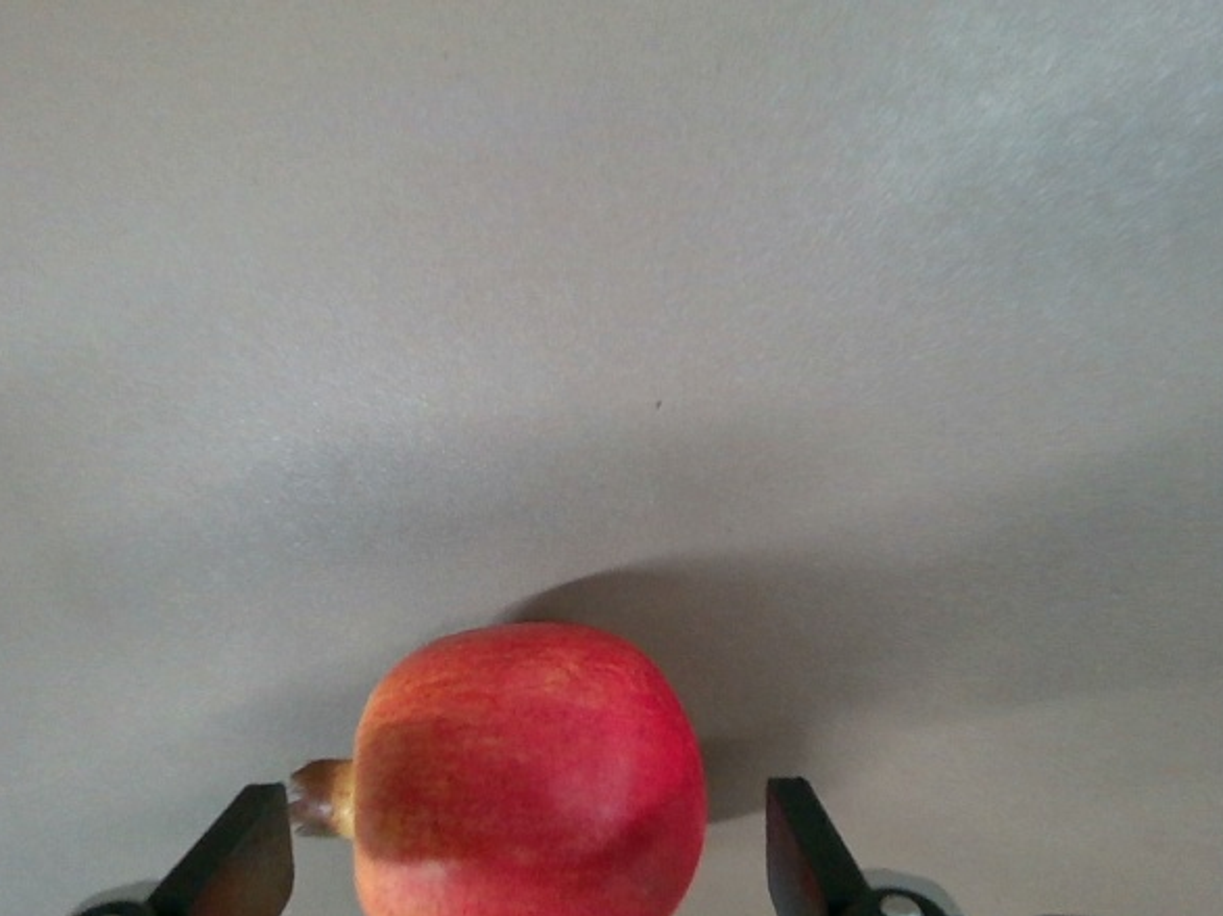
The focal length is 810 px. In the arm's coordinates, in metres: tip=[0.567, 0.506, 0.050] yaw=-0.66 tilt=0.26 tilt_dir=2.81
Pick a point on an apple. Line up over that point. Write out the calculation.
Apple: at (524, 806)
Going straight down, the gripper lands at: (530, 797)
Gap right in the picture ≈ 0.003 m
Gap up in the picture ≈ 0.007 m
Picture right, in the arm's axes = (cos(yaw), sin(yaw)) = (cos(-0.66), sin(-0.66)) = (0.790, -0.613)
Picture up, in the arm's axes = (-sin(yaw), cos(yaw)) = (0.613, 0.790)
Move = gap right · picture right + gap up · picture up = 0.003 · (0.790, -0.613) + 0.007 · (0.613, 0.790) = (0.007, 0.004) m
Goal = tip + move = (0.567, 0.506) + (0.007, 0.004) = (0.574, 0.510) m
Length of the move = √(0.007² + 0.004²) = 0.008 m
Lined up already (within 0.02 m)? 0.008 < 0.02, so yes
